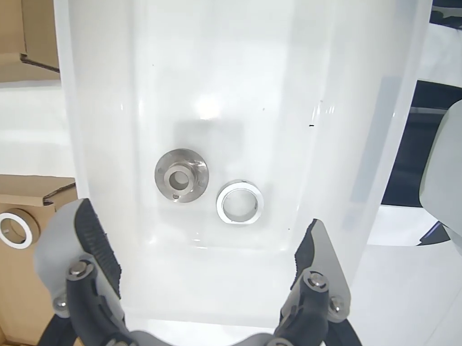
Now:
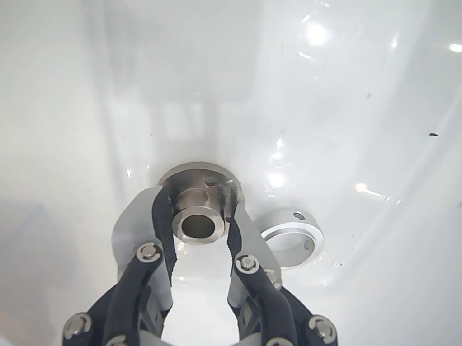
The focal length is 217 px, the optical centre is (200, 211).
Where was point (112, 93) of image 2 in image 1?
[138, 111]
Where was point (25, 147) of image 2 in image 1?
[88, 140]
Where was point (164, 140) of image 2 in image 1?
[163, 135]
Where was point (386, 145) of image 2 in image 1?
[285, 134]
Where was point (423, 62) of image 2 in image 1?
[291, 87]
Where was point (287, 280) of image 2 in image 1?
[251, 246]
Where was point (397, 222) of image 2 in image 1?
[315, 189]
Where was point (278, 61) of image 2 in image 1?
[216, 94]
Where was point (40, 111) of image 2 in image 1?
[100, 120]
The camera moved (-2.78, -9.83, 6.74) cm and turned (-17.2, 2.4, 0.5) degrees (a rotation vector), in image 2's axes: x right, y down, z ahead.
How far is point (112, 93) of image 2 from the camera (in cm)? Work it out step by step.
In image 1: (138, 111)
Lens distortion: small
Corrected for the turn = (138, 111) rotated by (17.2, -2.4, -0.5) degrees = (111, 14)
Parallax in y = 14 - 93 = -79 px
Pixels from centre = 14 - 211 = -197 px
Depth = (focal length * move down - pixels from centre * move ahead) / parallax = (217 * (-9.83) - (-197) * 6.74) / (-79) = (-2133.11 - (-1327.78)) / (-79) = -805.33 / (-79) = 10.2 cm
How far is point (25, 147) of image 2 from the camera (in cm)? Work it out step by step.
In image 1: (88, 140)
Lens distortion: too large to triangulate
Depth by eye ~ 11.8 cm
